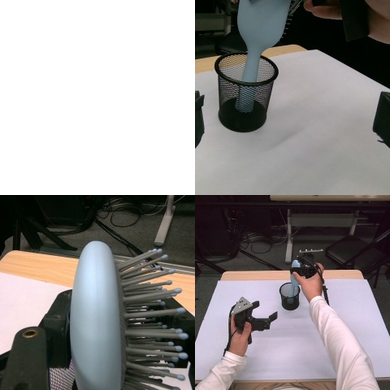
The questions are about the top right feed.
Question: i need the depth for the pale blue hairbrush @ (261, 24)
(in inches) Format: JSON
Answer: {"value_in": 8.6}

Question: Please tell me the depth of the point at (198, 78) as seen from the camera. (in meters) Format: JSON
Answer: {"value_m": 0.356}

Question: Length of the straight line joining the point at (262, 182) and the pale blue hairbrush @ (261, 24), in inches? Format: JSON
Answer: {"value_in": 7.9}

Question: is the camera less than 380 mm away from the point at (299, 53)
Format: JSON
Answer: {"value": false}

